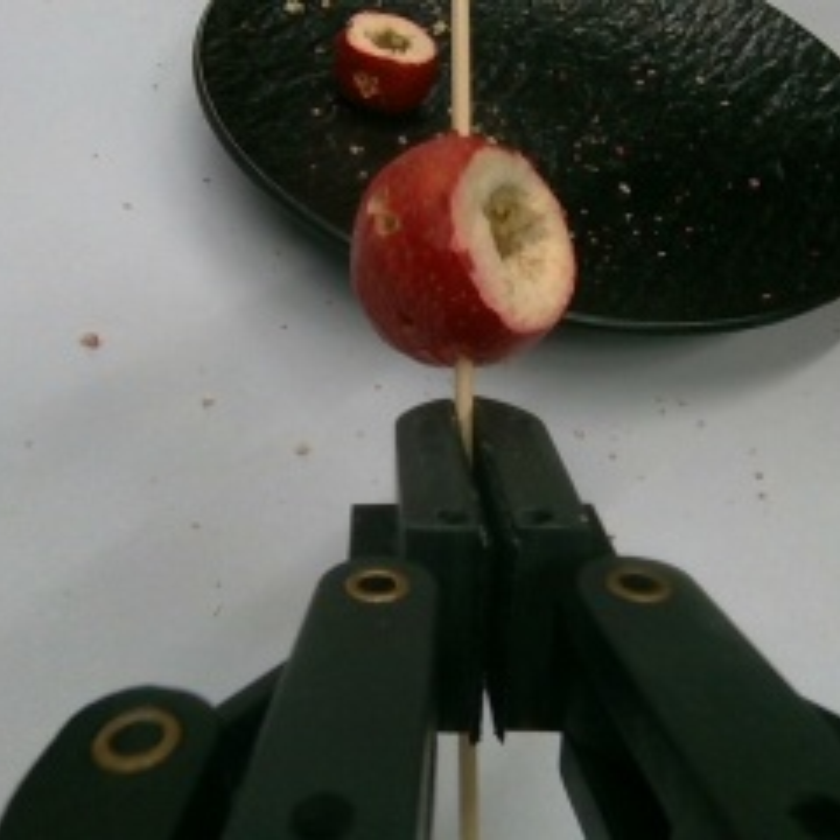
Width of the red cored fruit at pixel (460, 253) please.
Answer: 2.5 centimetres
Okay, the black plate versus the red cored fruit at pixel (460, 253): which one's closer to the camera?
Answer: the red cored fruit
